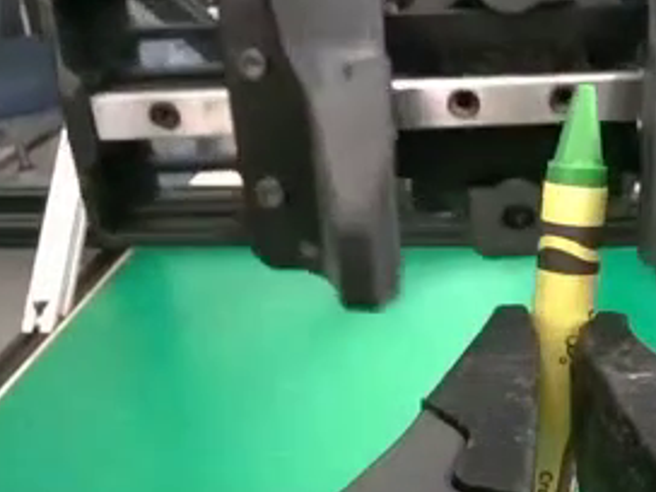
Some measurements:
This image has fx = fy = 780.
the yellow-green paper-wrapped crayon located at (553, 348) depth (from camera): 10 centimetres
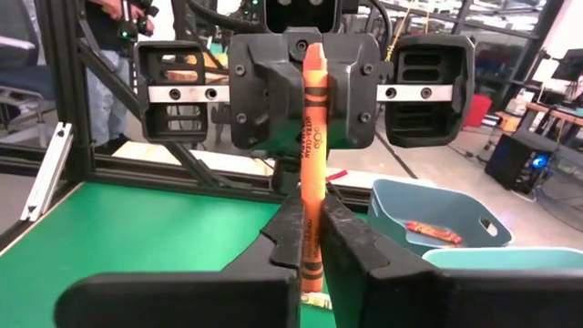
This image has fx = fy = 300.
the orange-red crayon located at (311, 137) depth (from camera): 10 centimetres
